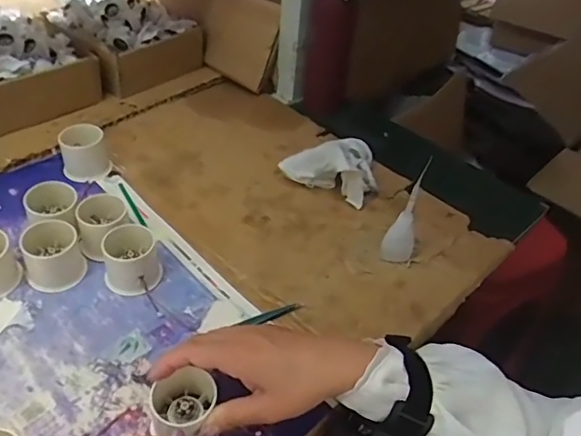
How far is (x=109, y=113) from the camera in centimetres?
73.7

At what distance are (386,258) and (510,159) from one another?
938 mm

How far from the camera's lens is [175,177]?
659 millimetres

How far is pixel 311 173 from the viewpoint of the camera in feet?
2.142

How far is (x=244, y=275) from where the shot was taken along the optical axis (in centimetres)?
55.1

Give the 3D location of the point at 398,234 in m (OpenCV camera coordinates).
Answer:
(0.119, 0.018, 0.563)

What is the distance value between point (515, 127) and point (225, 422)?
3.817ft

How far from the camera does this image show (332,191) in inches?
26.54

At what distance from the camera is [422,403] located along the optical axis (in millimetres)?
390

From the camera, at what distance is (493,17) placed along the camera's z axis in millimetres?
2484

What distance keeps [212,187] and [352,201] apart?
18.0 centimetres

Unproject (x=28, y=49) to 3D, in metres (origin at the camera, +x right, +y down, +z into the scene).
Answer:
(-0.358, -0.230, 0.696)

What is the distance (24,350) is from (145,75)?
455 millimetres

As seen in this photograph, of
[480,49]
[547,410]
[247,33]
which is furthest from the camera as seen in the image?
[480,49]

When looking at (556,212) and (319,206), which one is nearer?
(319,206)

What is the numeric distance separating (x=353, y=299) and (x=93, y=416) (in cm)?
26.8

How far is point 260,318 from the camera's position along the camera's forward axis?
19.98 inches

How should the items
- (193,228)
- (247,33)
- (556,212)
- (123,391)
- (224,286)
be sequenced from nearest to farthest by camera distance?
1. (123,391)
2. (224,286)
3. (193,228)
4. (247,33)
5. (556,212)

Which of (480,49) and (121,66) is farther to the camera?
(480,49)

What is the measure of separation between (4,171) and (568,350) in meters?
1.378

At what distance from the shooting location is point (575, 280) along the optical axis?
129.9cm

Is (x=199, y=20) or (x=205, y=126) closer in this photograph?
(x=205, y=126)

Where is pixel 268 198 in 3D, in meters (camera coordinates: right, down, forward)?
(-0.027, -0.025, 0.650)
